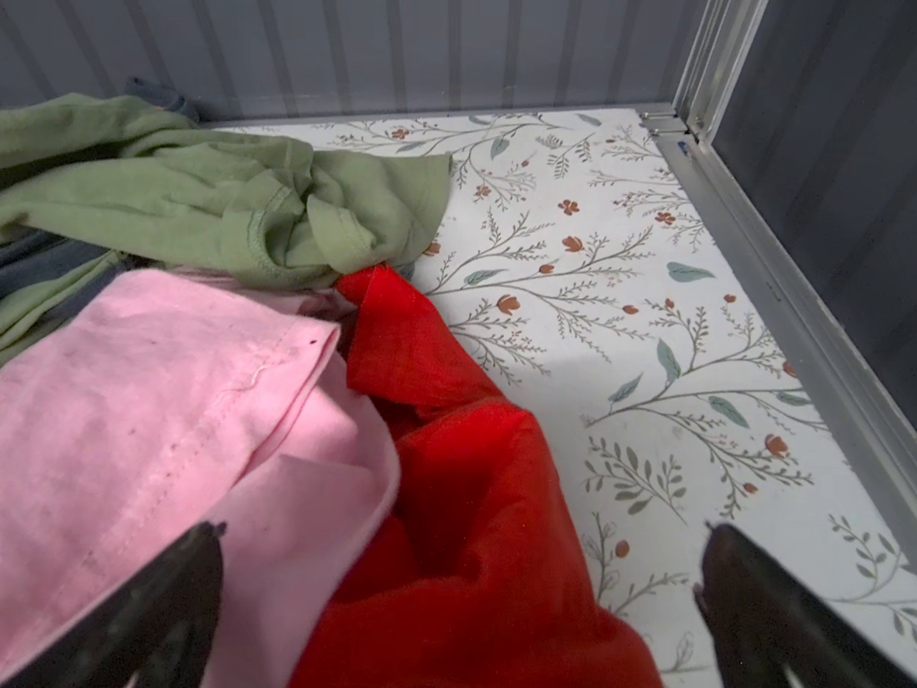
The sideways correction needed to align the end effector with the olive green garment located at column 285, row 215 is 3.7 inches left.
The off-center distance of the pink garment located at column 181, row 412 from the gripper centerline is 3.4 inches left.
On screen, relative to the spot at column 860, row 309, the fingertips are lower.
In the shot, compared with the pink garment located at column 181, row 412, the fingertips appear lower.
